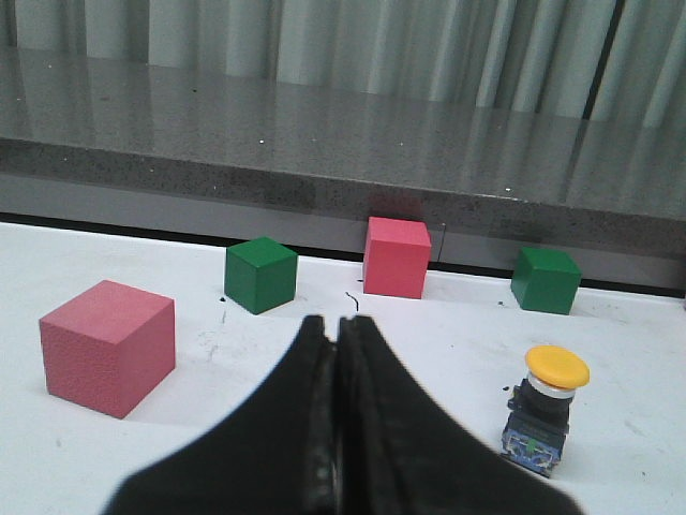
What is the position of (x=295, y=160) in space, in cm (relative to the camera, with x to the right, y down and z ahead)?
(-5.5, -8.3, 59.6)

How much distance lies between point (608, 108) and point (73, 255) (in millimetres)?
1079

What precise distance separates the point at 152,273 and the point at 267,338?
6.04 inches

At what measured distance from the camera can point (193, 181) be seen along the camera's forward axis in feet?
1.844

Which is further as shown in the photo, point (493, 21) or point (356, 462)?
point (493, 21)

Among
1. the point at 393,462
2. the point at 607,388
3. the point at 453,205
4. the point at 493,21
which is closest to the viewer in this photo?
the point at 393,462

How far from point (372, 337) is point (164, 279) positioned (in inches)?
17.34

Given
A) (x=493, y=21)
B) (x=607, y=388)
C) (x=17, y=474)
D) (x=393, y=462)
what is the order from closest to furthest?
(x=393, y=462)
(x=17, y=474)
(x=607, y=388)
(x=493, y=21)

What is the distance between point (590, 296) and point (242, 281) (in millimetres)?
374

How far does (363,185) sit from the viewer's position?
554mm

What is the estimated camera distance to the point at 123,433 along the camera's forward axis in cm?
33.2

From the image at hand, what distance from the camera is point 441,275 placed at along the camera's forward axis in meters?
0.581

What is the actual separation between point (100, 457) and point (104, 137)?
384mm

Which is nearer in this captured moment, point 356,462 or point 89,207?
point 356,462

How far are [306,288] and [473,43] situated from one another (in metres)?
0.819

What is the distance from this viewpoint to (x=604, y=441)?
0.375 meters

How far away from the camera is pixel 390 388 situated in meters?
0.085

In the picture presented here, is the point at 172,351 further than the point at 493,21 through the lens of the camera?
No

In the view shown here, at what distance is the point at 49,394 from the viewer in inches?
13.98

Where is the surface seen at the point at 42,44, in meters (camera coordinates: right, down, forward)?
(-0.644, -0.404, 1.131)

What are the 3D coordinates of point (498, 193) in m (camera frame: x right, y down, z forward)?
(0.166, -0.043, 0.565)

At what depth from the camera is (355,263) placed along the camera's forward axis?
0.584m

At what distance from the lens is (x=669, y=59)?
109.0 centimetres
